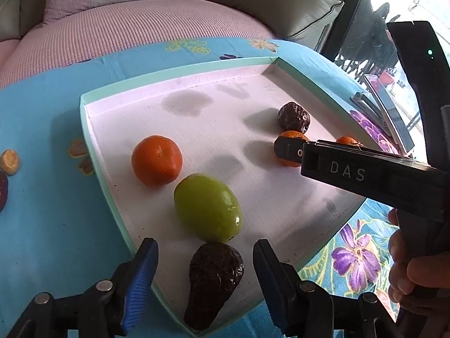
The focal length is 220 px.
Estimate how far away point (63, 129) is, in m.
0.199
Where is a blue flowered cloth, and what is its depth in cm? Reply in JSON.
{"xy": [50, 248], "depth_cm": 13.4}
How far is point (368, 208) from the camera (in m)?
0.198
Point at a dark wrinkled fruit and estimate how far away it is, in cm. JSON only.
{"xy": [216, 266], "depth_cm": 11.9}
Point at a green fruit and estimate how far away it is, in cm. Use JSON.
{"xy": [206, 206], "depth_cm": 13.3}
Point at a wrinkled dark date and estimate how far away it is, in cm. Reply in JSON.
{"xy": [293, 116], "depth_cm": 20.8}
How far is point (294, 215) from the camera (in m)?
0.178
